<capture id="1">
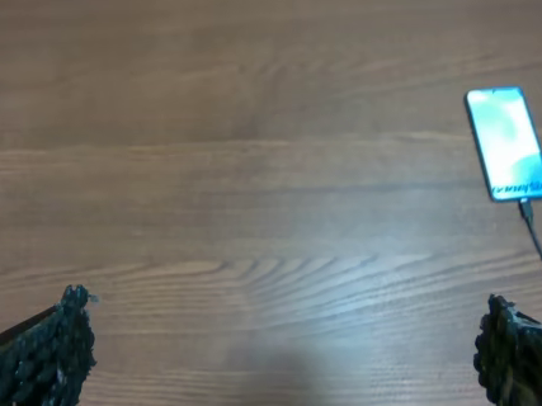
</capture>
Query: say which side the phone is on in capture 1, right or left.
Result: right
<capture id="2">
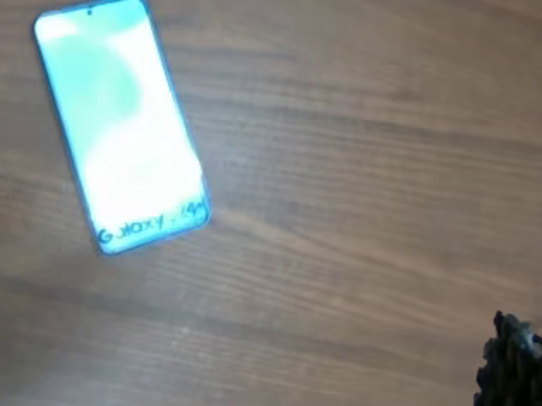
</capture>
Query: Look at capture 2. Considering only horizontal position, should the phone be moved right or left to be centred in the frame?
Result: right
